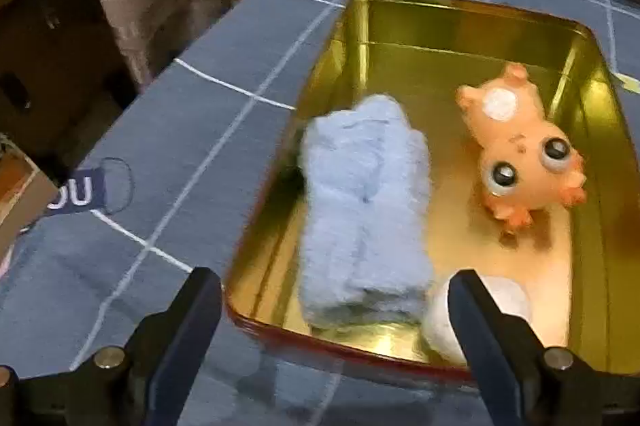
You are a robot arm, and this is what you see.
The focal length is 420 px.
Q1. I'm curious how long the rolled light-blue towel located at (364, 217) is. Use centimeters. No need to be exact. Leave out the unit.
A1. 11

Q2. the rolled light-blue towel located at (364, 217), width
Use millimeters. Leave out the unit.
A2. 57

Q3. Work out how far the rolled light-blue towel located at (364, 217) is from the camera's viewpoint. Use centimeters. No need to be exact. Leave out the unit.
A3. 19

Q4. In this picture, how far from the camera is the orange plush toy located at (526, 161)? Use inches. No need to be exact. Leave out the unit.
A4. 7

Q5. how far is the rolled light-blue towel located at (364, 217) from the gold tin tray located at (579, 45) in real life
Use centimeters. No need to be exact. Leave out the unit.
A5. 21

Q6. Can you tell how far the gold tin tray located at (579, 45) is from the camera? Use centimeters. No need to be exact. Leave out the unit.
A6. 25

